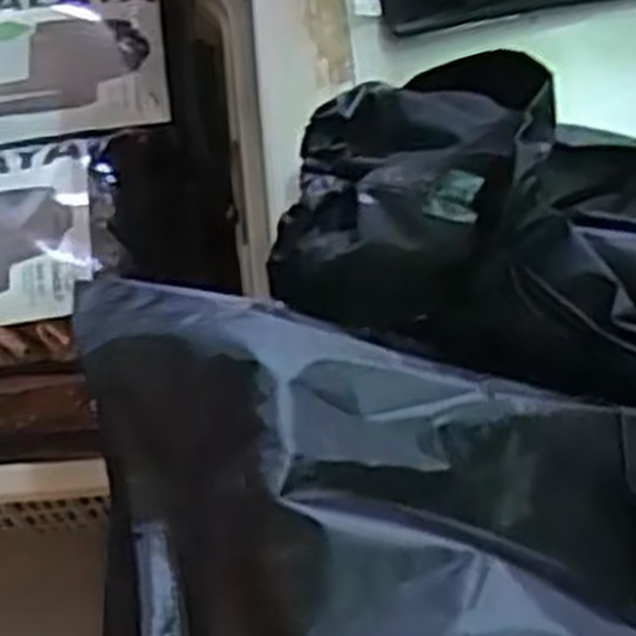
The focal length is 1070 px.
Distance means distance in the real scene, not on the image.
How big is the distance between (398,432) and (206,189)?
881 mm

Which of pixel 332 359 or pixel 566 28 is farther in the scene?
pixel 566 28

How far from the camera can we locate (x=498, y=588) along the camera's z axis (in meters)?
0.31

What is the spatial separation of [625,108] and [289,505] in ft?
1.08

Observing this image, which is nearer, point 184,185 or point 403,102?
point 403,102

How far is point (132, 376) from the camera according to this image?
1.265 feet

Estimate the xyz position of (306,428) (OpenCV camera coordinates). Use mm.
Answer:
(-4, 34, 344)

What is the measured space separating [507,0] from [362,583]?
1.198 ft

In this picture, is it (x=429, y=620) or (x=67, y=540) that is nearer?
(x=429, y=620)

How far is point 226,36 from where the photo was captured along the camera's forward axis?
1.12m

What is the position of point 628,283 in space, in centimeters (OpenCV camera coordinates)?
(12.2, -1.5, 43.6)

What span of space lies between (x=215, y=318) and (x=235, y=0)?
816 mm

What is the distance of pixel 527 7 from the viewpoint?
22.43 inches

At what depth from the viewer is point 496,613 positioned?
30.3cm

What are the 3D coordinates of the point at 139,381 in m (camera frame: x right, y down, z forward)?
(-0.064, 0.023, 0.383)

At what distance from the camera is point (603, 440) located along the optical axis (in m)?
0.38

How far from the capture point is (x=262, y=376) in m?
0.35

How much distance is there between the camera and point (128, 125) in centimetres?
99.5

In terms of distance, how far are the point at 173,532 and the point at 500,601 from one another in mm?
114

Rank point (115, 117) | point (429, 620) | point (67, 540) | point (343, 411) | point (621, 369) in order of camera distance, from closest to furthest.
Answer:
point (429, 620) → point (343, 411) → point (621, 369) → point (115, 117) → point (67, 540)

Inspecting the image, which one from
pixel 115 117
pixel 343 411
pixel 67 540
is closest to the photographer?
pixel 343 411

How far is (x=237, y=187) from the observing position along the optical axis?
1096 millimetres
